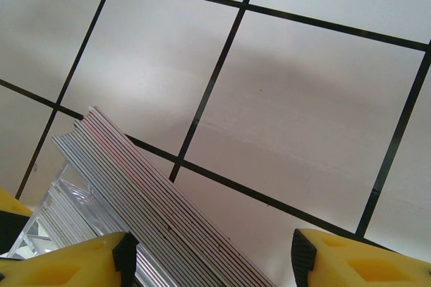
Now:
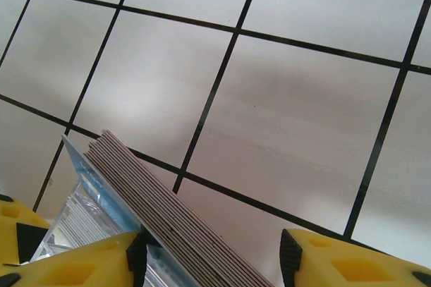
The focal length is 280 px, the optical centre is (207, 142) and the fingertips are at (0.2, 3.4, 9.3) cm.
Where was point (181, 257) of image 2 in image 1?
[179, 260]
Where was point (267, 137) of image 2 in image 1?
[272, 129]
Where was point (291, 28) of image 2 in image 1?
[300, 5]
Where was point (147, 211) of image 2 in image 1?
[140, 204]
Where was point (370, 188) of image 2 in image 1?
[384, 190]
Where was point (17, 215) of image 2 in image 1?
out of view
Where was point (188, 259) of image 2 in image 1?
[187, 263]
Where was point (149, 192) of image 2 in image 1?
[143, 181]
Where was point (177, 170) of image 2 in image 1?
[174, 158]
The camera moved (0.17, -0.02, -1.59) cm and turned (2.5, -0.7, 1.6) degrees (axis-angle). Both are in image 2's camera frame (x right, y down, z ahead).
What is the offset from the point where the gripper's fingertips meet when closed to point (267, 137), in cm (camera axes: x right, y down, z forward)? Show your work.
Same point in image 1: (272, 129)
Lens distortion: small
With the camera's turn undone = (272, 129) rotated by (-2.5, 0.7, -1.6) degrees = (275, 139)
Shift in x = 275 - 267 = 8 px, too small to triangulate
Depth by eye ≈ 16.6 cm
Right of the camera = (x - centre x) · depth / focal length = (267 - 207) · 16.6 / 280 = 3.6 cm
Down from the camera = (y - centre y) · depth / focal length = (137 - 142) · 16.6 / 280 = -0.3 cm
From the fingertips = (right, down, depth) - fingertips = (3.6, -0.3, 16.6) - (0.2, 3.4, 9.3) = (3.4, -3.7, 7.3) cm
If I closed now, would that point be between the fingertips? no
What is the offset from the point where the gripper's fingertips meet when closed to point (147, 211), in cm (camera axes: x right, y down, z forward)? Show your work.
Same point in image 1: (140, 204)
Lens distortion: small
With the camera's turn undone = (140, 204) rotated by (-2.5, 0.7, -1.6) degrees = (145, 219)
Shift in y = 219 - 211 = 8 px, too small to triangulate
Depth by eye ≈ 9.1 cm
Right of the camera = (x - centre x) · depth / focal length = (147 - 207) · 9.1 / 280 = -1.9 cm
Down from the camera = (y - centre y) · depth / focal length = (211 - 142) · 9.1 / 280 = 2.2 cm
From the fingertips = (right, down, depth) - fingertips = (-1.9, 2.2, 9.1) - (0.2, 3.4, 9.3) = (-2.1, -1.2, -0.2) cm
If I closed now, would that point be between the fingertips? maybe
